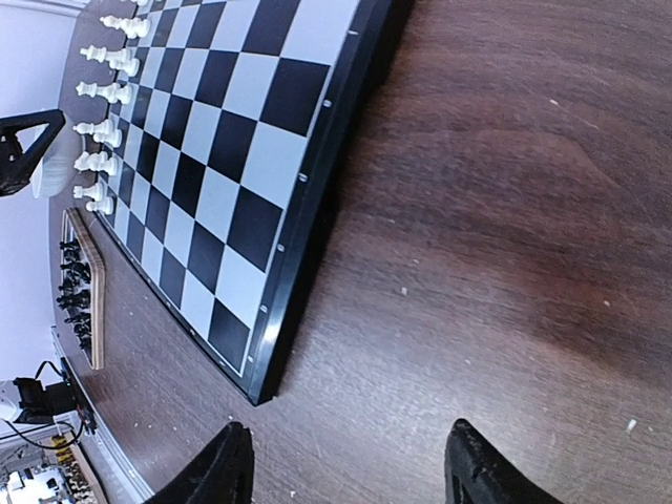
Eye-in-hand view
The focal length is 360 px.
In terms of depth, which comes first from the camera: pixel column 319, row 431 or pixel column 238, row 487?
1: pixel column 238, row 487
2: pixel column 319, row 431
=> 1
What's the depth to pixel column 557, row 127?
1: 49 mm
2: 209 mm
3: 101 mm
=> 3
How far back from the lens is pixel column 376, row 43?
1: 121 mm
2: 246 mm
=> 1
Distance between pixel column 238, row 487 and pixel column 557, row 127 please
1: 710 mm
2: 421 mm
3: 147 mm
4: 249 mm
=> 3
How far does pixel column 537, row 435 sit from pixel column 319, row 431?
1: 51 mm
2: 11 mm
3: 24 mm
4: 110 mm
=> 4
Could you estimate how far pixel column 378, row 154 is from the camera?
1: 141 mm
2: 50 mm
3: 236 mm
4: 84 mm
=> 1
